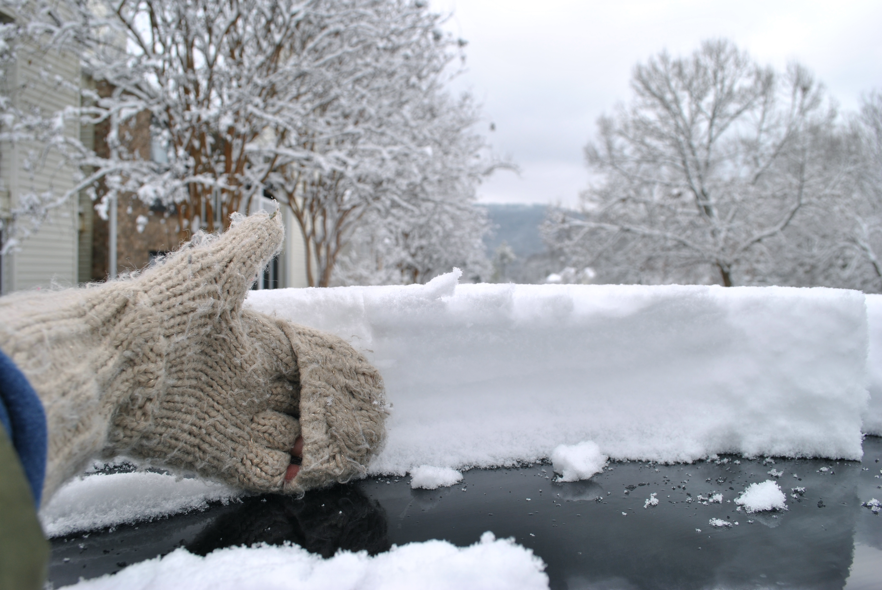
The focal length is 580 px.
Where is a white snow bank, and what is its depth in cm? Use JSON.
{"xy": [599, 366], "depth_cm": 38.3}
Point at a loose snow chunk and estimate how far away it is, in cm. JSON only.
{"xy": [338, 570], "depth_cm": 25.8}
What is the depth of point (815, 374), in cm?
37.7
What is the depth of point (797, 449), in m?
0.376
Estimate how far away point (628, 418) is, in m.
0.380
